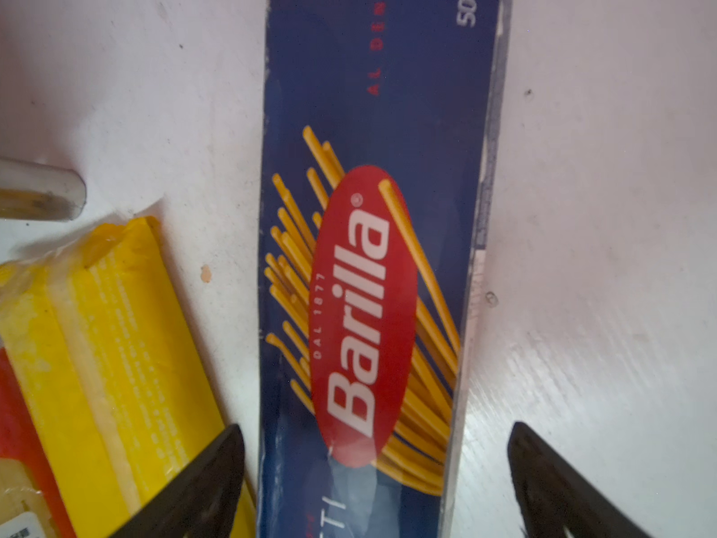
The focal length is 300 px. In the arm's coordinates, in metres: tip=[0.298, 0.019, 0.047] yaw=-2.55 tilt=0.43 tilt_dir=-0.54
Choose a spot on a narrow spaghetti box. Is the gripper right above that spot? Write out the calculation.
Narrow spaghetti box: at (367, 234)
Where the gripper would land: (367, 439)
Gap right in the image ≈ 0.001 m
Gap up in the image ≈ 0.059 m
Image right, in the arm's axes = (cos(yaw), sin(yaw)) = (cos(-2.55), sin(-2.55)) = (-0.830, -0.558)
Image up, in the arm's axes = (-sin(yaw), cos(yaw)) = (0.558, -0.830)
Move = gap right × image right + gap up × image up = 0.001 × (-0.830, -0.558) + 0.059 × (0.558, -0.830) = (0.032, -0.050) m
Goal = tip + move = (0.298, 0.019) + (0.032, -0.050) = (0.330, -0.031) m
Length of the move = √(0.032² + (-0.050)²) = 0.059 m
Lined up (within 0.02 m)? 0.059 ≥ 0.02, so no
